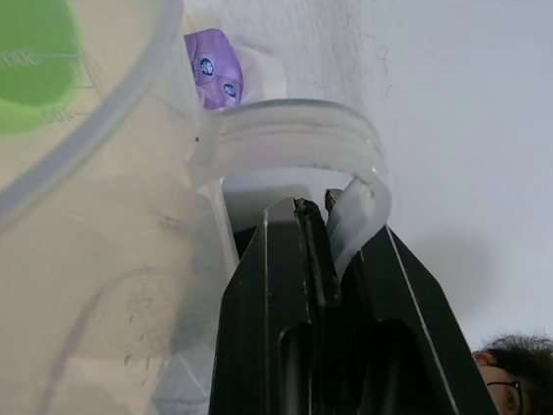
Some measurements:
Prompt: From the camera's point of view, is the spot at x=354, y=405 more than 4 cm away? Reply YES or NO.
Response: YES.

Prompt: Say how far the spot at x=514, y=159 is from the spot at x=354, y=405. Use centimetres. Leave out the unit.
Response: 86.9

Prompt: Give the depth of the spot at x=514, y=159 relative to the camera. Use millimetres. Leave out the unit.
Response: 782

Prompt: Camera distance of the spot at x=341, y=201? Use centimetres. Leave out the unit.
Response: 6.9

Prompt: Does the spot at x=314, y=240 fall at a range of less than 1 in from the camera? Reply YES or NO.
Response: NO.

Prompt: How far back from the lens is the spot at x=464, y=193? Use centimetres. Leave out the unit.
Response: 81.6

